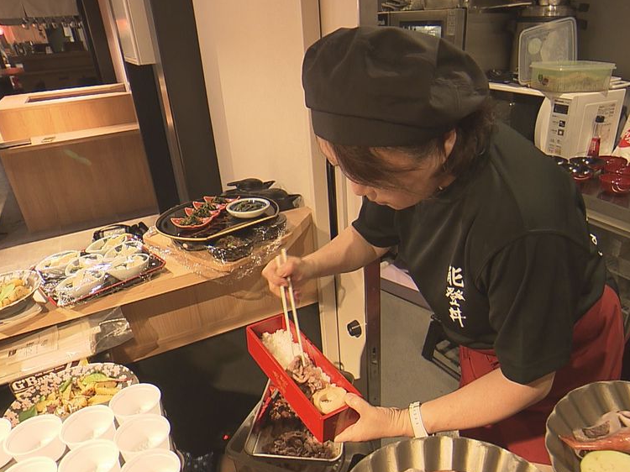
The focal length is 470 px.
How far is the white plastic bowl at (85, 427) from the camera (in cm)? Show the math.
Endpoints: (61, 434), (115, 420)
Physical size: about 12.4 cm
Apparent size = sqrt((115 - 61)^2 + (434 - 420)^2) = 56 px
Depth = focal length * physical size / apparent size = 470 * 12.4 / 56 = 104.1 cm
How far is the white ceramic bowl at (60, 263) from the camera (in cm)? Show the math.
Endpoints: (34, 268), (79, 256)
Physical size: about 17.8 cm
Apparent size = sqrt((79 - 34)^2 + (268 - 256)^2) = 47 px
Depth = focal length * physical size / apparent size = 470 * 17.8 / 47 = 178.0 cm
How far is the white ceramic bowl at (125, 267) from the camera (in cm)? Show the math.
Endpoints: (106, 273), (149, 263)
Physical size: about 16.1 cm
Apparent size = sqrt((149 - 106)^2 + (273 - 263)^2) = 44 px
Depth = focal length * physical size / apparent size = 470 * 16.1 / 44 = 172.0 cm
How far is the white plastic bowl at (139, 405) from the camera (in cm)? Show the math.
Endpoints: (109, 407), (161, 397)
Physical size: about 12.5 cm
Apparent size = sqrt((161 - 109)^2 + (407 - 397)^2) = 53 px
Depth = focal length * physical size / apparent size = 470 * 12.5 / 53 = 110.8 cm
